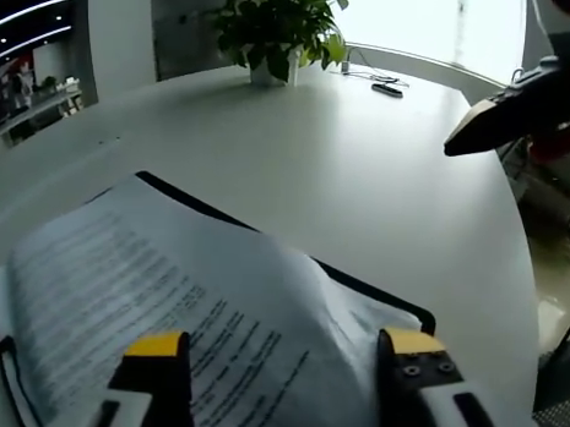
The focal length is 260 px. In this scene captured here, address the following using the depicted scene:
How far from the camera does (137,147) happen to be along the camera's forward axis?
1.077ft

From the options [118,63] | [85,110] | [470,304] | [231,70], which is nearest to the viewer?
[470,304]

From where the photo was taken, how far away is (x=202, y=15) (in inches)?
84.48

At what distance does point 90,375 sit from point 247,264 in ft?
0.39

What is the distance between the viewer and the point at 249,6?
1.654 feet

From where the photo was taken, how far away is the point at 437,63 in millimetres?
1506

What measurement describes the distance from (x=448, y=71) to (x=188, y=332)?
223.6cm

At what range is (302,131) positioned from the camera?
0.36 meters

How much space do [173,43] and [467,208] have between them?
11.452ft

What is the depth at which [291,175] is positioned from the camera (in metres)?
0.26

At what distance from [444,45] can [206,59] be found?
243.1 centimetres

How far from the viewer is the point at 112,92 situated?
1.96 metres

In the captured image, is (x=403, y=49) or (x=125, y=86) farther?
(x=125, y=86)

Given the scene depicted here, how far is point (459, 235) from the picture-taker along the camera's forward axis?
0.19 metres

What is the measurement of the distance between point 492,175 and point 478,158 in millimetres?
60

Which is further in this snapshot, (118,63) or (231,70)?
(118,63)

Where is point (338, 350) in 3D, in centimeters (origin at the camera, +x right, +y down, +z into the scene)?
(2.6, 6.5, 10.8)

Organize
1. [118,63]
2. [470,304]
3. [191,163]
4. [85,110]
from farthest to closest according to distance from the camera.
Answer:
1. [118,63]
2. [85,110]
3. [191,163]
4. [470,304]

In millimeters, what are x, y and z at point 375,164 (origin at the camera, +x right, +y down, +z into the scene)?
(106, -57, 285)

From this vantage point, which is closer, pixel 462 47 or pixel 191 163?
pixel 191 163

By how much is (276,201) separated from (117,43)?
2.77 meters

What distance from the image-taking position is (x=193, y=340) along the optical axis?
0.11 m

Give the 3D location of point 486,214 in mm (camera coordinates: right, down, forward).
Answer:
(215, 1, 215)
